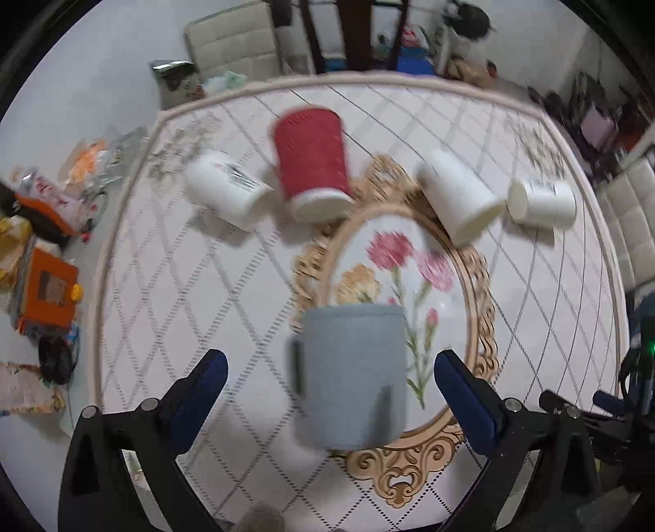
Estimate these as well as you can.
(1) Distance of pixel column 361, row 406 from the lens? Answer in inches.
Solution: around 5.7in
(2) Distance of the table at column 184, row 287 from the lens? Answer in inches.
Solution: around 10.2in
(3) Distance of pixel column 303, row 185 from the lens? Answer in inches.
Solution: around 8.7in
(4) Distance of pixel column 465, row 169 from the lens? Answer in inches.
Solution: around 8.7in
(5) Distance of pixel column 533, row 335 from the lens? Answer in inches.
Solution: around 8.6in
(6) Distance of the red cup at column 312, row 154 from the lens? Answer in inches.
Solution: around 8.6in
